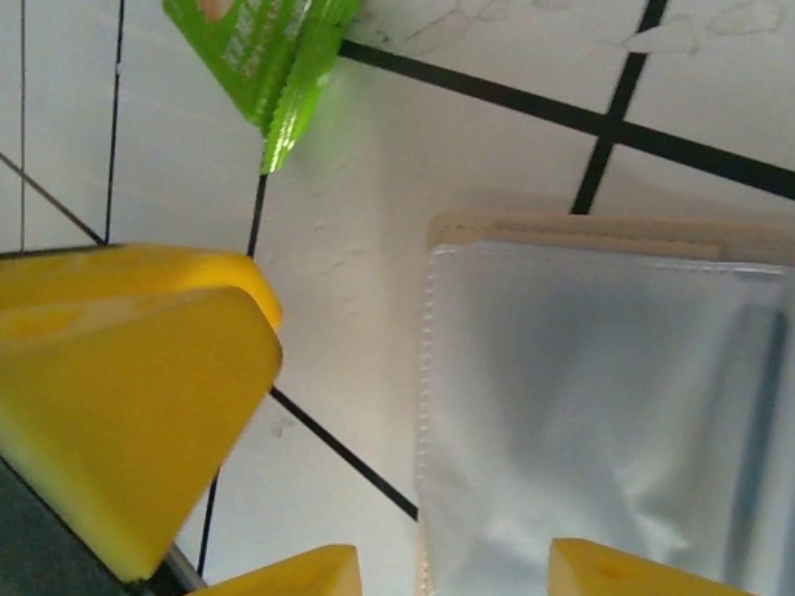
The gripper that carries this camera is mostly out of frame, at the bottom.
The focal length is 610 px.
Q1. Does reaching the green packet at x=264, y=30 mean moving the hand left or right?
A1. Left

Q2. Is the gripper going to be short of the green packet at x=264, y=30 even after moving 2 in in the direction it points? Return a boolean.
A2. True

Q3. What vertical offset, in the gripper frame, lies between the green packet at x=264, y=30 and the gripper's approach axis?
A3. Up 3.0 in

